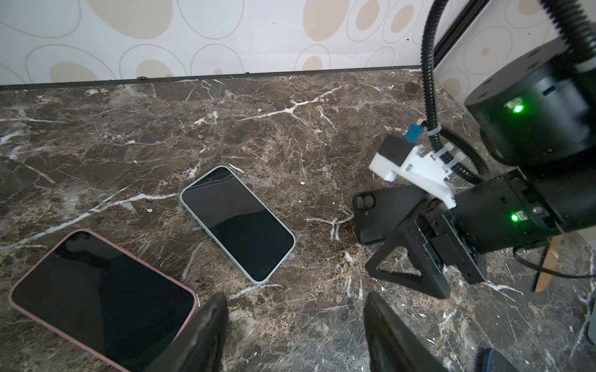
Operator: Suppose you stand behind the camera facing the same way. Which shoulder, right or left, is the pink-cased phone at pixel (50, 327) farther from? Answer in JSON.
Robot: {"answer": "right"}
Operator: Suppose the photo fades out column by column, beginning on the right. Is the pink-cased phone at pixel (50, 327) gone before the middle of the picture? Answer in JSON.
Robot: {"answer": "no"}
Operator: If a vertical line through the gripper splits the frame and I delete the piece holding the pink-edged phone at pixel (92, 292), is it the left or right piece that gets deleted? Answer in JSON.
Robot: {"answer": "left"}
